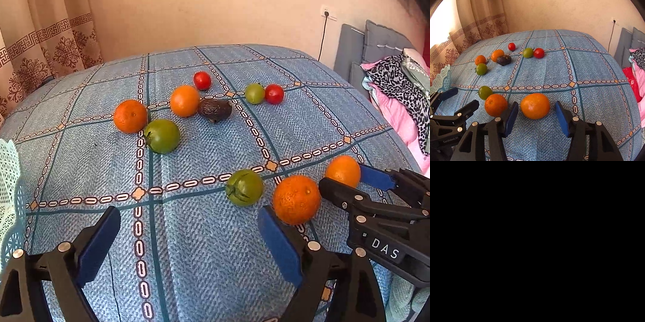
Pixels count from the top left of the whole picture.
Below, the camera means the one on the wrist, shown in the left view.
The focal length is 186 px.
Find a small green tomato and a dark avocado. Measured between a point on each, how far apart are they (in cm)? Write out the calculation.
Small green tomato: at (254, 93), depth ≈ 21.5 cm
Dark avocado: at (215, 109), depth ≈ 18.7 cm
Difference across the image ≈ 6.6 cm
Depth difference = 21.5 - 18.7 = 2.8 cm
Straight-line distance = √(difference across the image² + depth difference²) = √(6.6² + 2.8²) = 7.2 cm
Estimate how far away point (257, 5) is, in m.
0.739
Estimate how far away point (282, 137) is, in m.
0.186
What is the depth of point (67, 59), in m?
0.545
